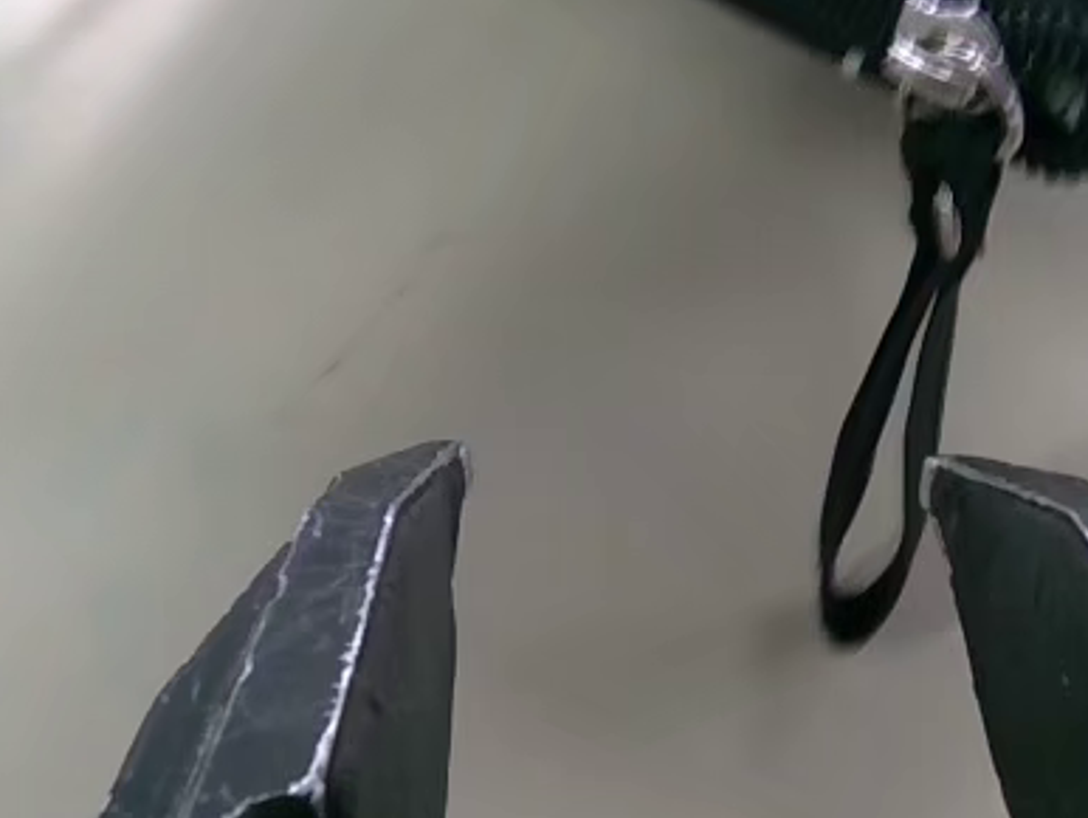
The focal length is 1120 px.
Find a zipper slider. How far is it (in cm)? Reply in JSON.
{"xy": [945, 57], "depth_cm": 11.9}
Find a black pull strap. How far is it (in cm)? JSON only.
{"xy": [951, 150], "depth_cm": 12.6}
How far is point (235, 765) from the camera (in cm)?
5.7
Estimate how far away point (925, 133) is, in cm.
12.7
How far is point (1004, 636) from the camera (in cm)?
8.5
